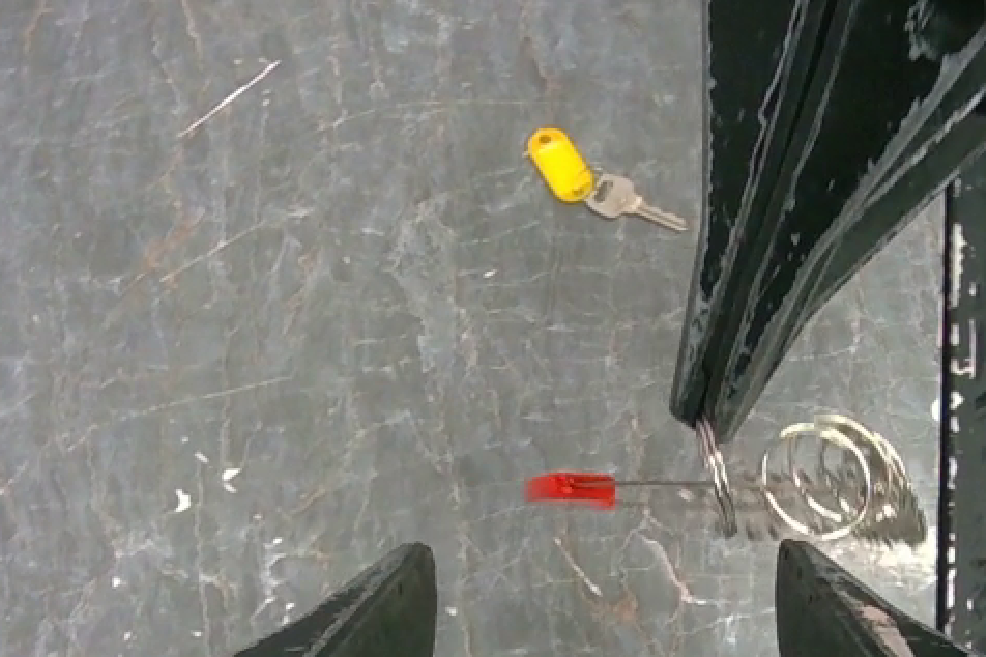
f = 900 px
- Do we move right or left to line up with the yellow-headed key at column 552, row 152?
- Left.
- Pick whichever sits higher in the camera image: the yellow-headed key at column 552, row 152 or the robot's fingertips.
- The yellow-headed key at column 552, row 152.
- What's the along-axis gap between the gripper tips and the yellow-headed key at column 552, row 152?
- 33.6 cm.
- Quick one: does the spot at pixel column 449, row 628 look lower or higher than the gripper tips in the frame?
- Lower.
